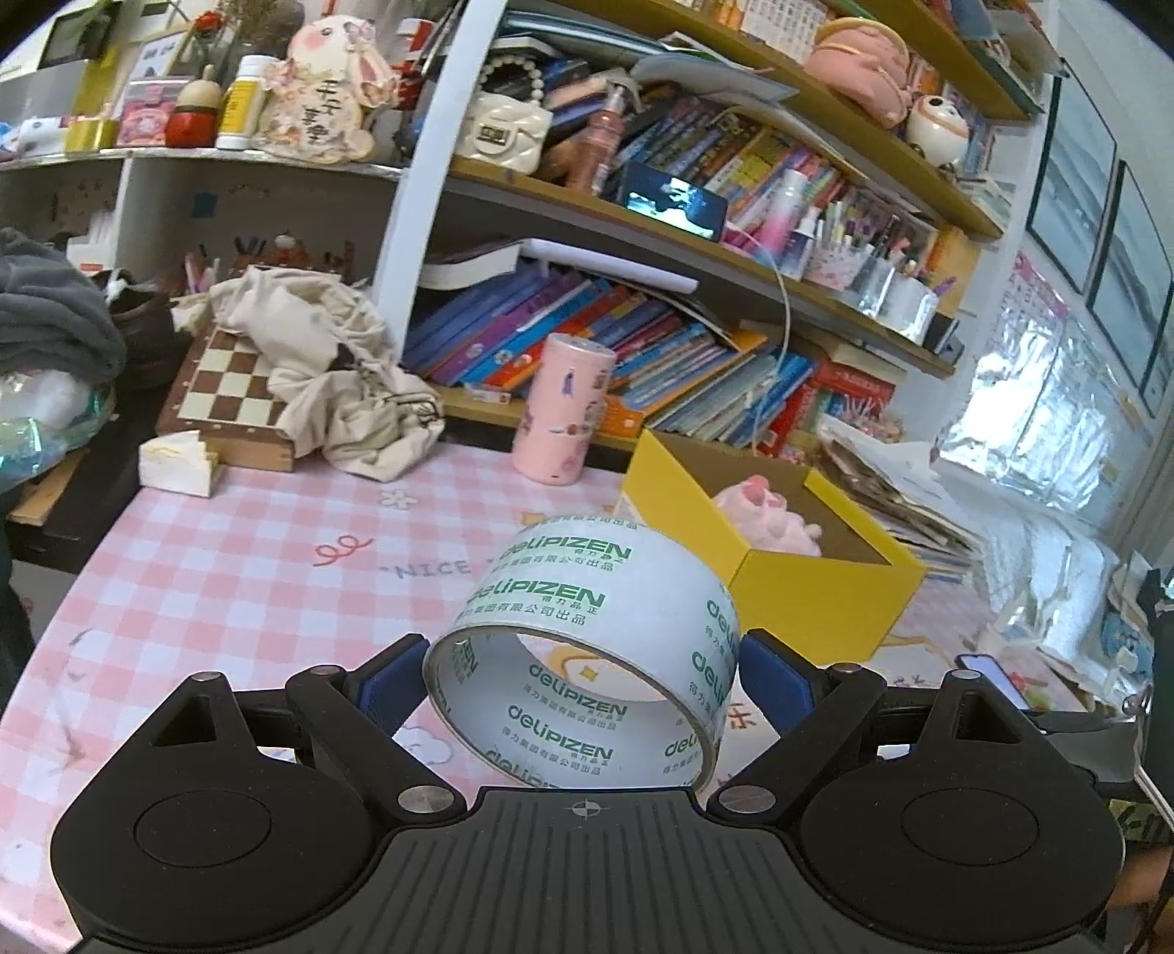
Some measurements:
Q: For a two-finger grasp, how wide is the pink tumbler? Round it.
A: 8 cm
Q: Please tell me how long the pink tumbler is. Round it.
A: 17 cm
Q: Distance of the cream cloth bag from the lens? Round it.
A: 51 cm
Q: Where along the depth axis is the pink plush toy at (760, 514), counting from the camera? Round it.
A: 43 cm
